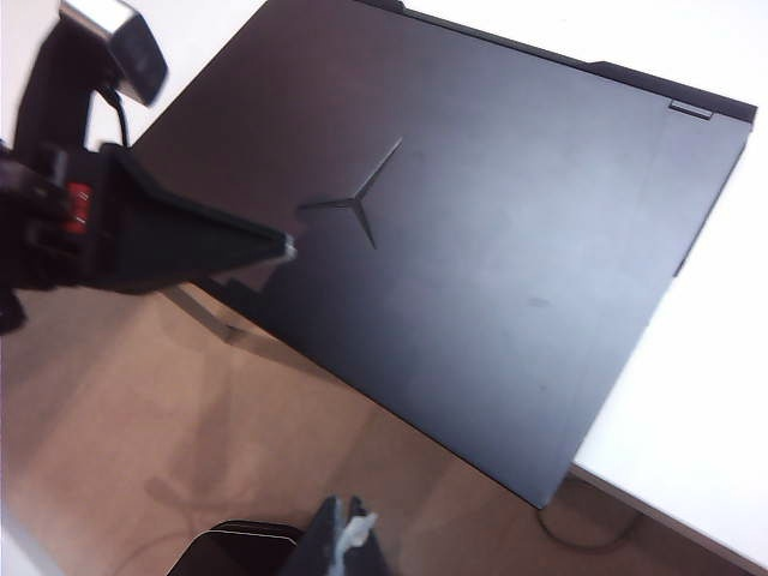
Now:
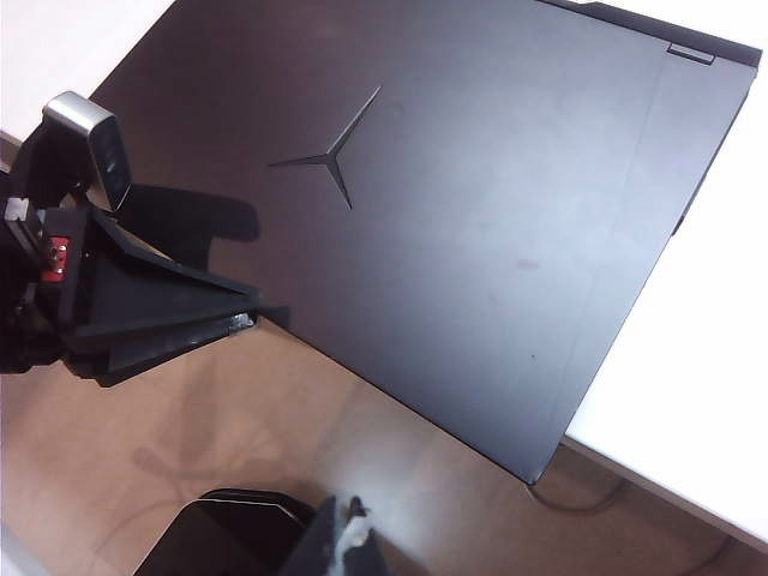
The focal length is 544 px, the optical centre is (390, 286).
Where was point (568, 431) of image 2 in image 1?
[577, 460]
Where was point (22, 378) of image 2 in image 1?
[40, 406]
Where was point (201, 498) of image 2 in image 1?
[212, 529]
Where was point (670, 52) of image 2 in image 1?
[671, 108]
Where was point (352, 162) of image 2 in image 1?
[375, 206]
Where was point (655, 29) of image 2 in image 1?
[656, 86]
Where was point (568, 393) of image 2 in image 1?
[576, 423]
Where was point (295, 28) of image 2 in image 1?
[324, 82]
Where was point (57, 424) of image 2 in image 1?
[72, 452]
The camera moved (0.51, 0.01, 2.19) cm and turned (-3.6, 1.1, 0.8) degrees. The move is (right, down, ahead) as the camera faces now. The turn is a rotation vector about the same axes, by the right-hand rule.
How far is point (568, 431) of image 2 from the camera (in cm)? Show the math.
Match in image 1: (577, 460)
Lens distortion: small
Corrected for the turn = (577, 460) rotated by (3.6, -1.1, -0.8) degrees = (564, 420)
Parallax in y = 420 - 431 = -11 px
Pixels from centre = 420 - 286 = 134 px
Depth = (focal length * move down - pixels from centre * move ahead) / parallax = (544 * 0.01 - 134 * 2.19) / (-11) = (5.44 - 293.46) / (-11) = -288.02 / (-11) = 26.2 cm
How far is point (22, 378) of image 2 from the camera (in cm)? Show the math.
Match in image 1: (40, 406)
Lens distortion: small
Corrected for the turn = (40, 406) rotated by (3.6, -1.1, -0.8) degrees = (31, 377)
Parallax in x = 31 - 22 = 9 px, too small to triangulate
Estimated depth ~ 120.4 cm
